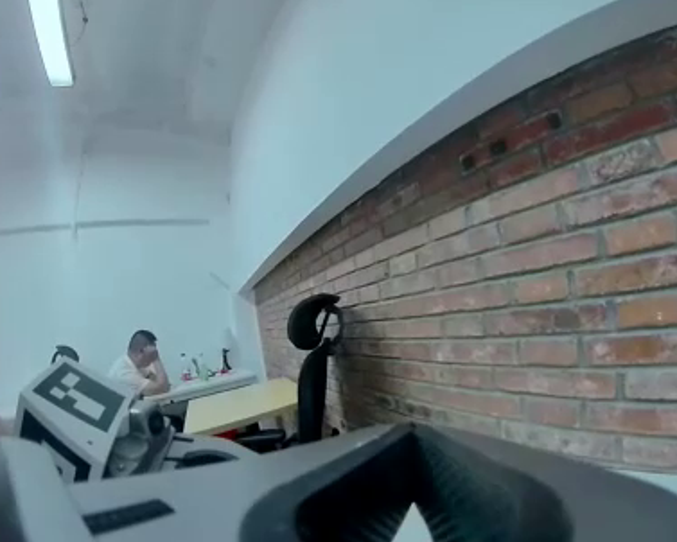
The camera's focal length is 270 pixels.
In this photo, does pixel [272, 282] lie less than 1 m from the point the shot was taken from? no
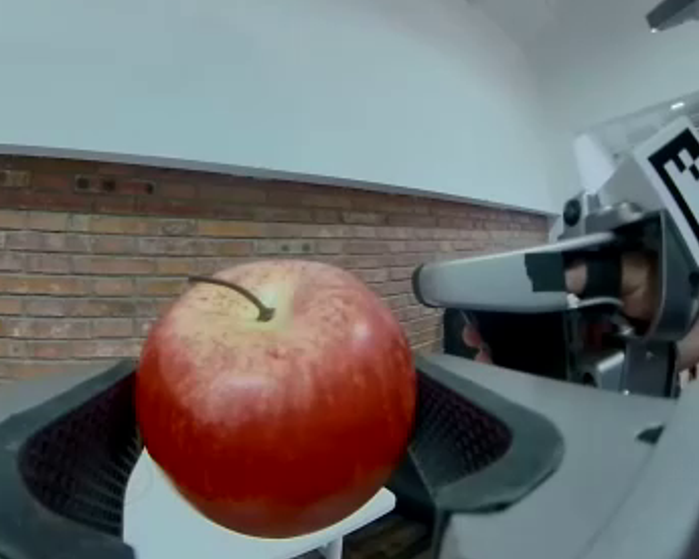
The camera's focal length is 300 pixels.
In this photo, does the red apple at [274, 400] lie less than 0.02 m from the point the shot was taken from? no
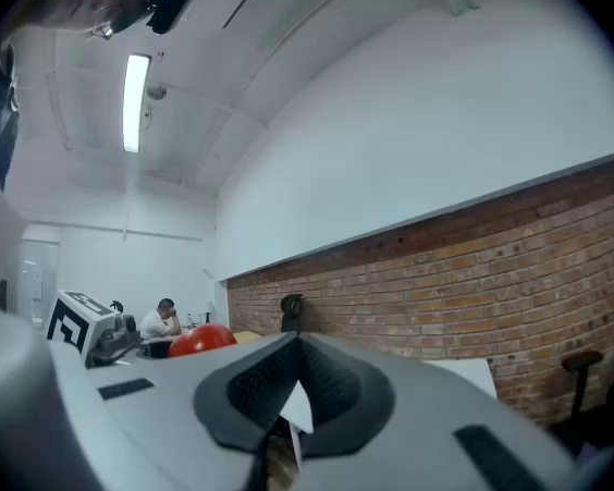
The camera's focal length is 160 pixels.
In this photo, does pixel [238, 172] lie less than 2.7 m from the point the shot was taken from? yes
